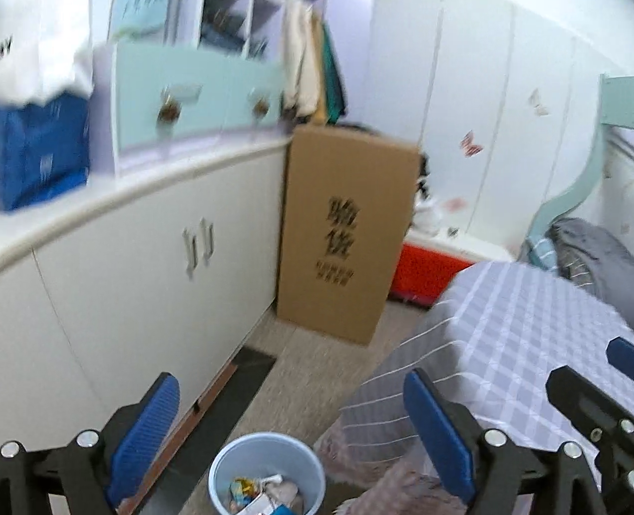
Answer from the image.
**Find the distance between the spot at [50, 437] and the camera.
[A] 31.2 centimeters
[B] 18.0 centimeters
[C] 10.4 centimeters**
[A] 31.2 centimeters

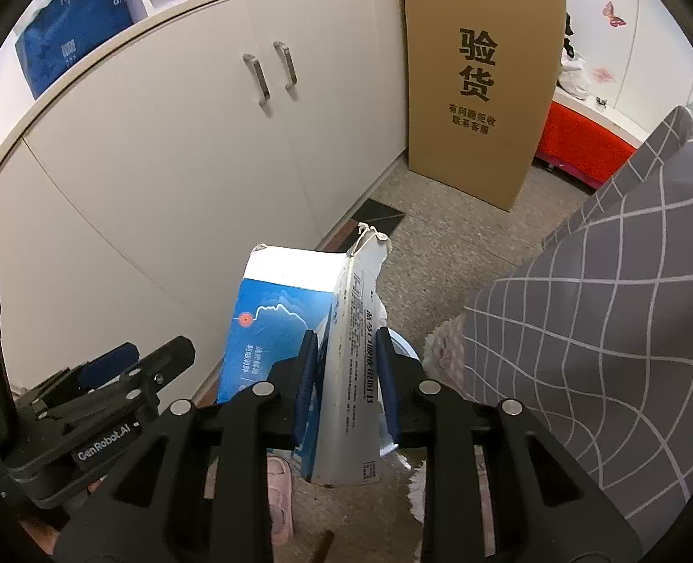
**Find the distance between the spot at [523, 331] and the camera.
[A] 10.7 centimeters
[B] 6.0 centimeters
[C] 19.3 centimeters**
[C] 19.3 centimeters

